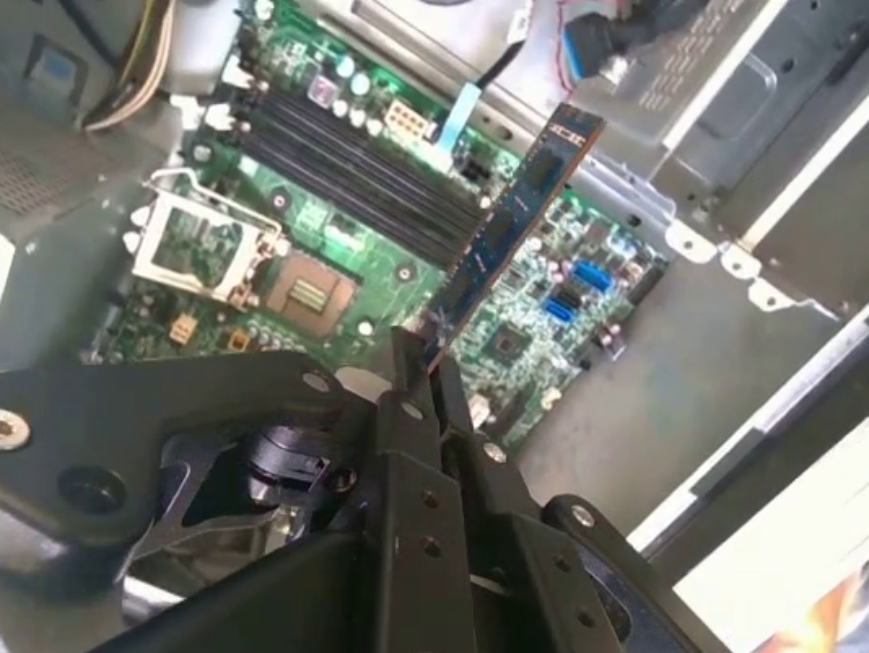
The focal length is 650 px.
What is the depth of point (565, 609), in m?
0.080
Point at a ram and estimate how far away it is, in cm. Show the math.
Position in the image: (518, 214)
Opposite edges: (444, 316), (584, 112)
Size in the image = √((584 - 444)² + (316 - 112)²) = 247 px
True size ≈ 5.4 cm
Depth = focal length × true size / size in the image = 650 × 5.4 / 247 = 14.2 cm
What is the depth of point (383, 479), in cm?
9.3
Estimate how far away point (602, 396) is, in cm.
35.0
